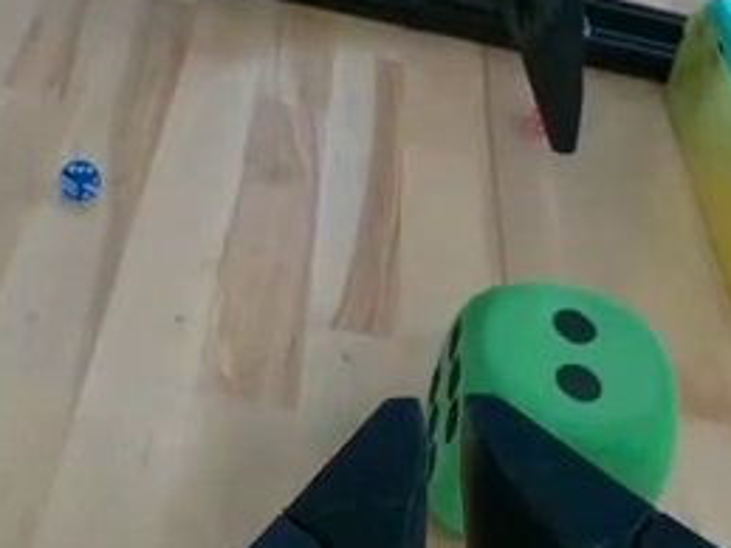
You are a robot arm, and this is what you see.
Which is farther from the spot the photo was taken from, the surface at (26, 515) or the surface at (173, 207)? Answer in a sentence.
=> The surface at (173, 207) is deeper.
Relative to the surface at (283, 326), how far back does the surface at (661, 196) sit? Tell me briefly.
=> 13.5 cm farther.
Of the two, the surface at (498, 137) and the surface at (441, 436), which is closest to the camera? Tell me briefly.
=> Closer: the surface at (441, 436)
From the camera, how far is the surface at (119, 540)? Tell me briefly.
=> Depth: 32.7 cm.
What is the distance between the surface at (173, 207) and the surface at (26, 515), measured point to point? Tell me briefly.
=> 17.6 cm or so.
